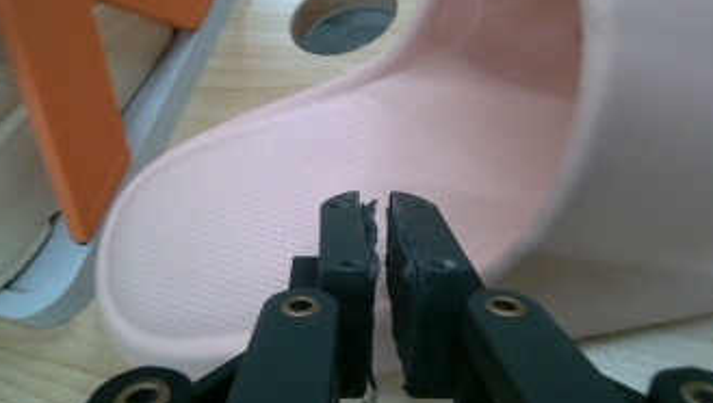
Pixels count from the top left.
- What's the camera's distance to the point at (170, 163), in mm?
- 158 millimeters.
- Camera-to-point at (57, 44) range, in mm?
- 149 millimeters.
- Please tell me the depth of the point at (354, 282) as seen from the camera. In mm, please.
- 76 millimeters.
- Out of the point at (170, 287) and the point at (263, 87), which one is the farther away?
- The point at (263, 87).
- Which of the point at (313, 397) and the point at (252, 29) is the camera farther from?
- The point at (252, 29).
